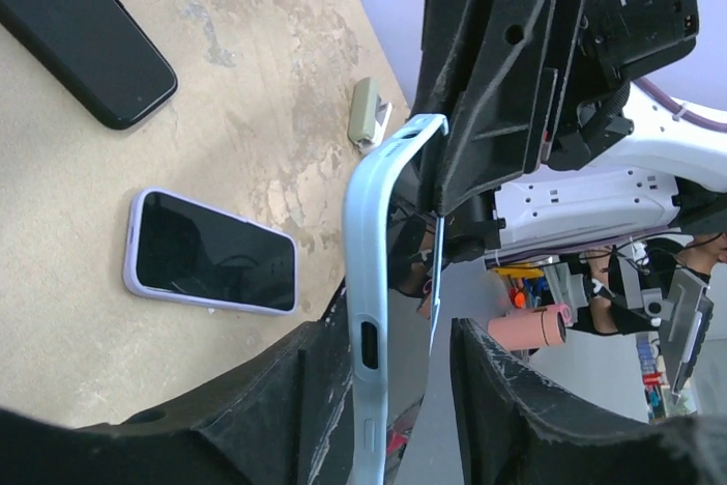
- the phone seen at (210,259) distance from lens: 13.1 inches.
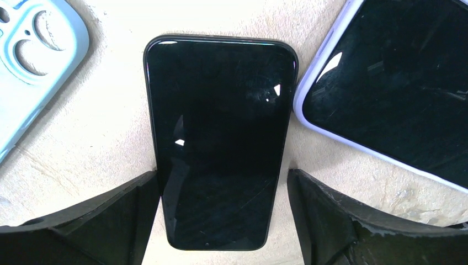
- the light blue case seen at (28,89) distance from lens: 4.6 inches.
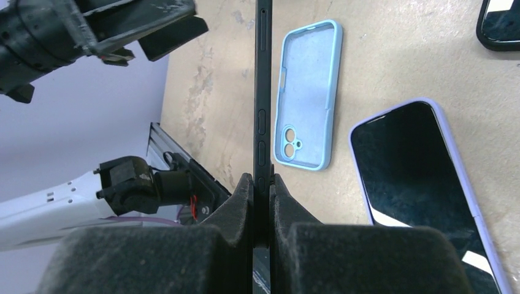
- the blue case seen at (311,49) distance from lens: 11.3 inches.
